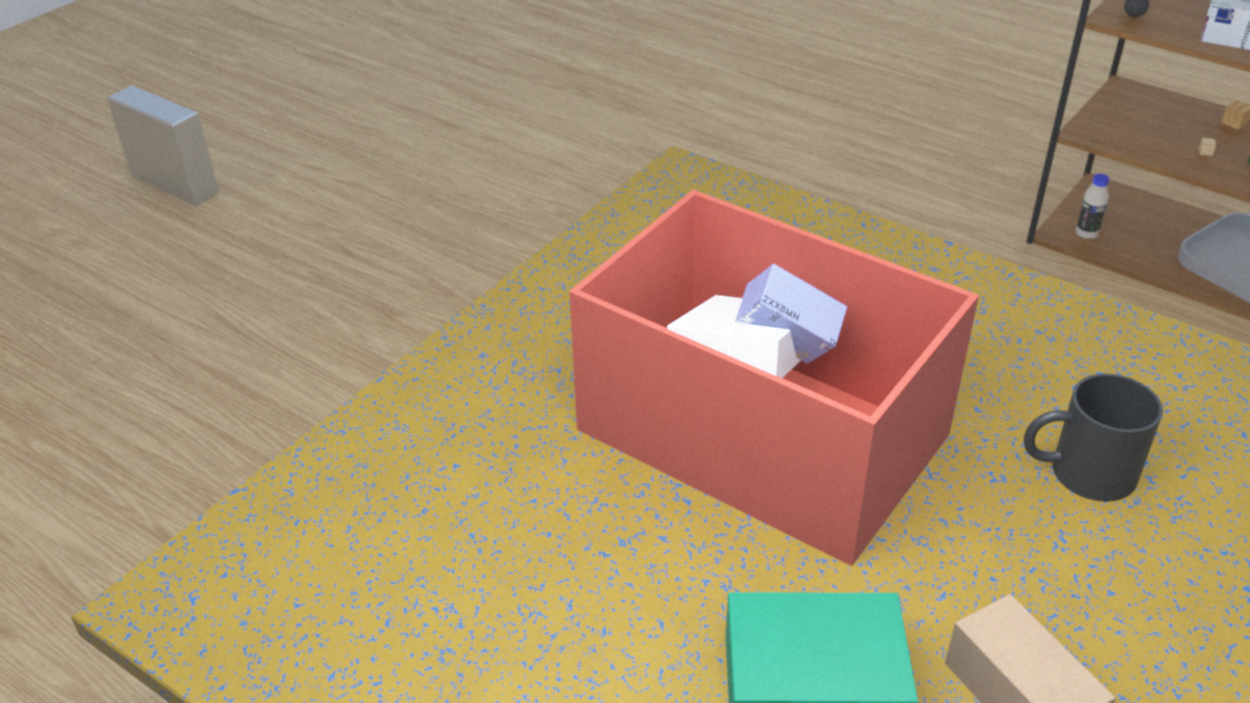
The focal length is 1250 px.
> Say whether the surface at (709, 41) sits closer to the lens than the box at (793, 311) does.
Nope
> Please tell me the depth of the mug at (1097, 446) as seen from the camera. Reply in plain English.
Maybe 1100 millimeters.
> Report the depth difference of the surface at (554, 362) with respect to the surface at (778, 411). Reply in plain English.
Depth difference is 265 millimeters.
